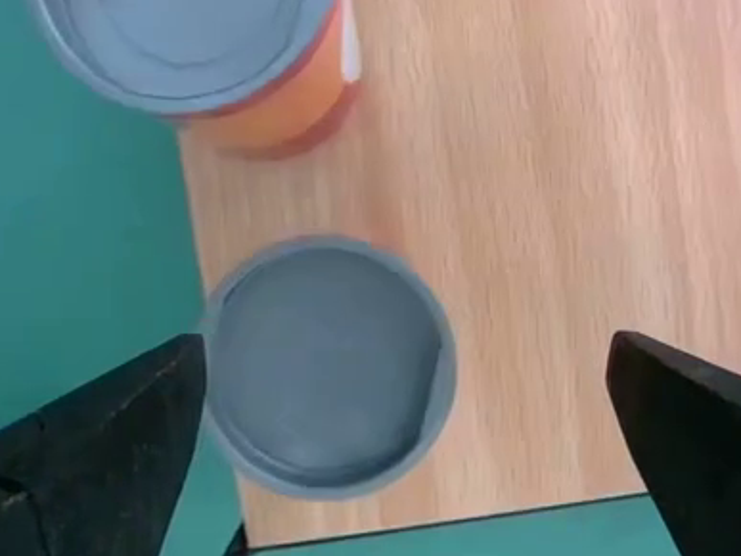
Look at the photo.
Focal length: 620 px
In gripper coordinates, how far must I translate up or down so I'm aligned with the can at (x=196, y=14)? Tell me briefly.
Move the gripper 2.3 in up.
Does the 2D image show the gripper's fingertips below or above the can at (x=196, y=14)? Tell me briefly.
In the 2D image, the gripper's fingertips are below the can at (x=196, y=14).
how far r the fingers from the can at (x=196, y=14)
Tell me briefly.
Close to 3.5 in.
